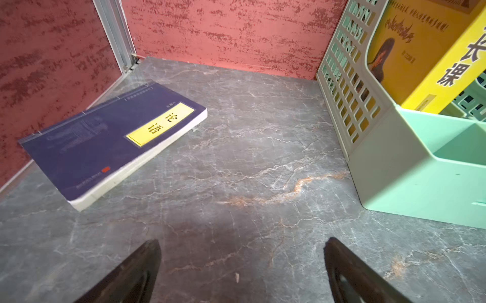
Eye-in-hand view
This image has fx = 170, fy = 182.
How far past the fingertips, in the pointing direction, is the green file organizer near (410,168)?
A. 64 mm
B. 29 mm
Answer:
A
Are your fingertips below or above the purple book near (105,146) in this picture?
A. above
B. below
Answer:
B
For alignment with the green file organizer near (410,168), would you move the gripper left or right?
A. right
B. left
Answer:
A
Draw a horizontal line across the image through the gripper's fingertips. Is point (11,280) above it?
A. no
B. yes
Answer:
A
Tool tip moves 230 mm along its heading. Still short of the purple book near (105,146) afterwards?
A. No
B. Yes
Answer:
A
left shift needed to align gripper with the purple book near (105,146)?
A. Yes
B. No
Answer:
A
